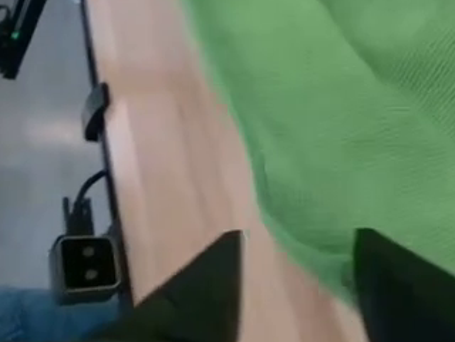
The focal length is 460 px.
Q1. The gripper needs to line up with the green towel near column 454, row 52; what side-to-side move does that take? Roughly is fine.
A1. Right: 6 cm.

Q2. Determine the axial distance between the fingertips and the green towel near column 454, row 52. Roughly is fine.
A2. 8 cm.

